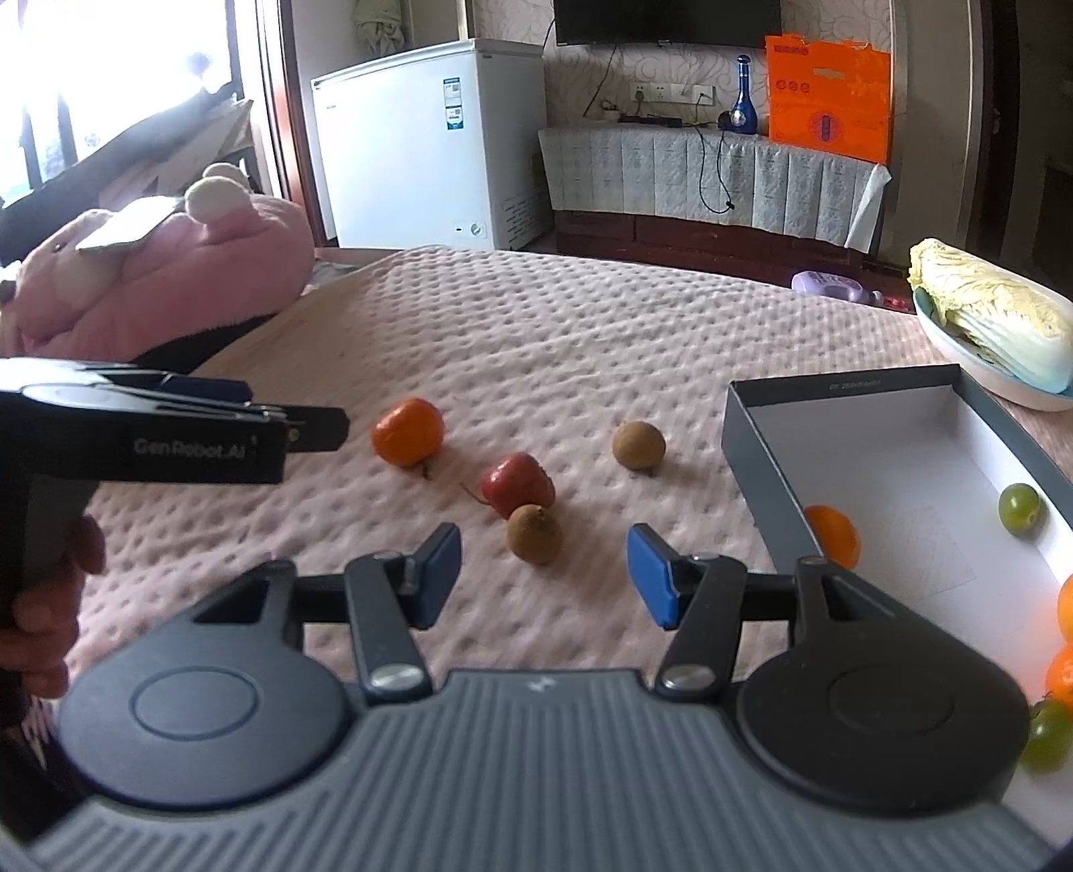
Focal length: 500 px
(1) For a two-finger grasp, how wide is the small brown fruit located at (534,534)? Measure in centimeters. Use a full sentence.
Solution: The estimated width of the small brown fruit located at (534,534) is 2.4 centimeters.
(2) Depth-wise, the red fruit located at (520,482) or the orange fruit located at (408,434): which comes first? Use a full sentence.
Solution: Checking the red fruit located at (520,482) against the orange fruit located at (408,434), the one with less depth is the red fruit.
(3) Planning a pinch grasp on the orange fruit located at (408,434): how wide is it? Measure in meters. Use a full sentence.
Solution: A grasp on the orange fruit located at (408,434) requires a jaw opening of about 0.040 meters.
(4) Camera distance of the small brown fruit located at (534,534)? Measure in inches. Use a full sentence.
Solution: The small brown fruit located at (534,534) sits 7.8 inches from the camera.
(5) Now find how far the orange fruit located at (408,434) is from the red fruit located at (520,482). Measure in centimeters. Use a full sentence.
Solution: The distance of the red fruit located at (520,482) from the orange fruit located at (408,434) is about 7.1 centimeters.
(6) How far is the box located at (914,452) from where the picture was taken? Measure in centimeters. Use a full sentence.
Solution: The box located at (914,452) appears at a camera distance of 23.2 centimeters.
